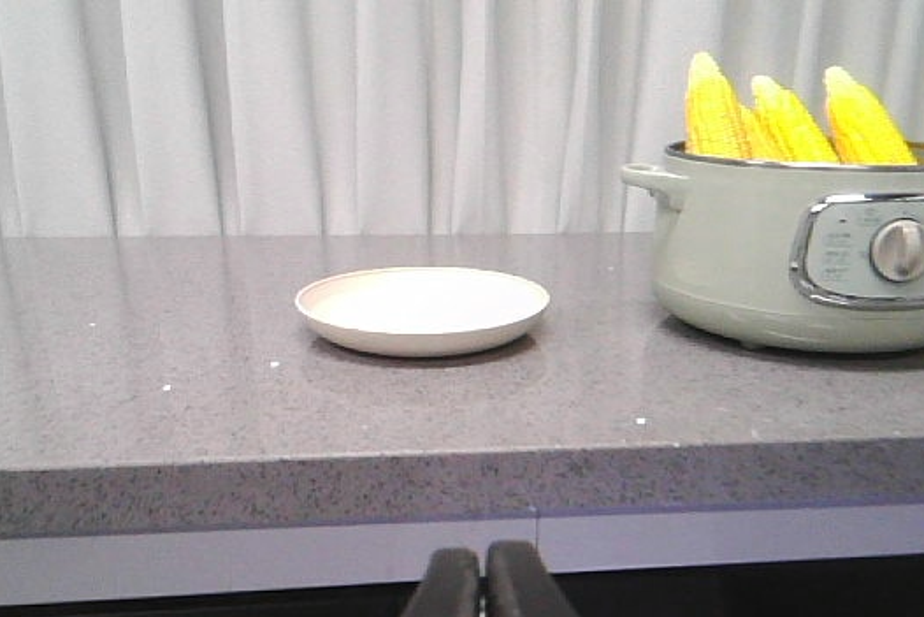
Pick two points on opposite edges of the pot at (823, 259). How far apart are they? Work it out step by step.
True size ≈ 12.4 cm
Endpoints: (823, 350), (824, 164)
Size in the image = √((824 − 823)² + (350 − 164)²) = 186 px
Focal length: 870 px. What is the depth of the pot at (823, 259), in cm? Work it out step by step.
Distance from the camera = focal length × true size ÷ size in the image = 870 × 12.4 ÷ 186 = 58.0 cm
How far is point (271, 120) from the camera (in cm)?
101.4
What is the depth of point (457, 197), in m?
1.064
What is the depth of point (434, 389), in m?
0.566
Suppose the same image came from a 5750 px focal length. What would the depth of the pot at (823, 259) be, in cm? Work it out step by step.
Distance from the camera = focal length × true size ÷ size in the image = 5750 × 12.4 ÷ 186 = 383.3 cm
